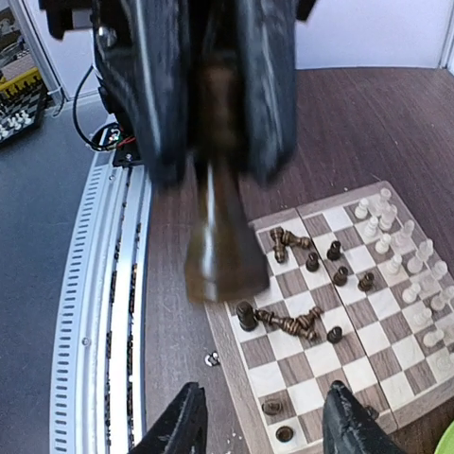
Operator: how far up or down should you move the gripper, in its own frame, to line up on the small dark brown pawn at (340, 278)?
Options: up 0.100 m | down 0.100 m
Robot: down 0.100 m
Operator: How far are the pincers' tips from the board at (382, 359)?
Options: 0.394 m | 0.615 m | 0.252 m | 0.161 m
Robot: 0.252 m
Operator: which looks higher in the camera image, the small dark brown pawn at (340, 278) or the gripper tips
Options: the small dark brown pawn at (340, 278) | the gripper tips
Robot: the small dark brown pawn at (340, 278)
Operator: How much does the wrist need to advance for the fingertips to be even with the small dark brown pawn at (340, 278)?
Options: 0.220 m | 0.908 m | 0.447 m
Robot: 0.220 m
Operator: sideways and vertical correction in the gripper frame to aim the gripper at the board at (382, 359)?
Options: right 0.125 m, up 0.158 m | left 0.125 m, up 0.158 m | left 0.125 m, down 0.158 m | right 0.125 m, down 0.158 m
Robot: right 0.125 m, down 0.158 m
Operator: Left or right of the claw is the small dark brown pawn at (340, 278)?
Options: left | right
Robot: right
